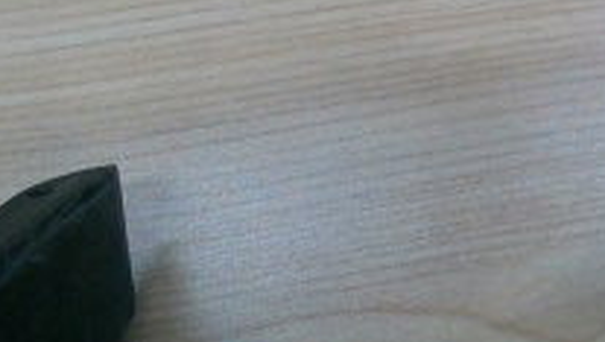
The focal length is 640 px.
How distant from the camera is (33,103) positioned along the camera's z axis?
0.124 metres

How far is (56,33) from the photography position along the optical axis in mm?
131

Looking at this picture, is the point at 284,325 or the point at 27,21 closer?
the point at 284,325

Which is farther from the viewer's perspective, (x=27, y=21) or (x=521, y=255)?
(x=27, y=21)

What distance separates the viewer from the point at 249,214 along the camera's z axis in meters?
0.112

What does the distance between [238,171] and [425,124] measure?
0.115 feet

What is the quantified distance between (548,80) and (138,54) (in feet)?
0.260

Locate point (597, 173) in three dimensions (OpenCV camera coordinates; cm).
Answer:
(5.3, 0.1, 10.9)

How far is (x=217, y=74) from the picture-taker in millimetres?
124

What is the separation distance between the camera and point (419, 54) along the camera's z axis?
122mm

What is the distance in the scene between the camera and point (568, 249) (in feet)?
0.341

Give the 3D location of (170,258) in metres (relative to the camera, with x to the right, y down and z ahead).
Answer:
(-0.022, 0.015, 0.110)

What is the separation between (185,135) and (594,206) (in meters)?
0.075

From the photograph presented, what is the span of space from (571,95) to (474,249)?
3.7 centimetres

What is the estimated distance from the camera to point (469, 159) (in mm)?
112

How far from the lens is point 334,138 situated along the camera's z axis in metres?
0.116

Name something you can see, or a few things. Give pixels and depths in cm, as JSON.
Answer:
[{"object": "table", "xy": [413, 45], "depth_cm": 12.3}]
